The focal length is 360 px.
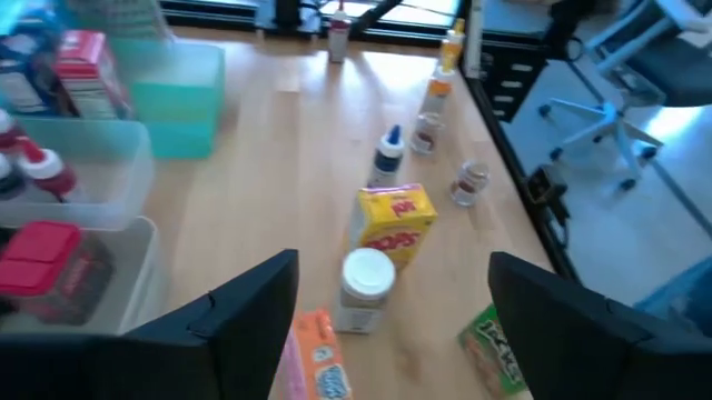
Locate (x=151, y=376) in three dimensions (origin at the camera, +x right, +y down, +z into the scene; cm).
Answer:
(-2.6, 2.1, 4.4)

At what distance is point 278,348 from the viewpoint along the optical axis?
0.294 ft

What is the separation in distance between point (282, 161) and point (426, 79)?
14.21 inches

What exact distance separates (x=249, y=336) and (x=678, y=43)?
2.29 meters

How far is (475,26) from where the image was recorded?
28.30 inches

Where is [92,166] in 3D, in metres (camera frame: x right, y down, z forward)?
(-0.343, -0.049, 0.459)

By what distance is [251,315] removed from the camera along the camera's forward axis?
0.07 metres

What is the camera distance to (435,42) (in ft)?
2.57

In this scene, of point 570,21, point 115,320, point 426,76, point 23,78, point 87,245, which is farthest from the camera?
point 570,21

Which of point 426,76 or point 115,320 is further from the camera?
point 426,76

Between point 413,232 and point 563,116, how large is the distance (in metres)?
2.25

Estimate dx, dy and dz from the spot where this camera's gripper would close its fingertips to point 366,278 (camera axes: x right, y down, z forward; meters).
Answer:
(-0.004, 0.044, 0.194)

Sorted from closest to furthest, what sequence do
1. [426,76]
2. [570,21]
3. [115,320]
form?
[115,320], [426,76], [570,21]

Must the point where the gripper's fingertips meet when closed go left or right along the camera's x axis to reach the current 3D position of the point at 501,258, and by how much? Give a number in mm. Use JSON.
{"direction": "right", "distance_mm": 29}

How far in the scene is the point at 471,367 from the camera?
37.7 centimetres

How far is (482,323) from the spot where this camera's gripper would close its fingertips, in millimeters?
278

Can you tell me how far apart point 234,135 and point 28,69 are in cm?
23.1

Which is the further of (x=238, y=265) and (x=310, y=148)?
(x=310, y=148)

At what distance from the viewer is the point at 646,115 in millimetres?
2366

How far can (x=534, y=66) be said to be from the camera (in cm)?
83.6

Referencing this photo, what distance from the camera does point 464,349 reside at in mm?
387

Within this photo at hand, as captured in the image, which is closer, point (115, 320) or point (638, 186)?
point (115, 320)

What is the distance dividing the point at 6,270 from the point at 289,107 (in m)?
0.41

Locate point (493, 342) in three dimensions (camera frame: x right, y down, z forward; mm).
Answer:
(124, 129, 332)

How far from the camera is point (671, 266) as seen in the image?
160.1 cm

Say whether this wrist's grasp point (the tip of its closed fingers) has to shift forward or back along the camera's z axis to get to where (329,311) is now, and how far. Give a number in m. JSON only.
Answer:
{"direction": "forward", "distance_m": 0.282}

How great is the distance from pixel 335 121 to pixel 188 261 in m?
0.31
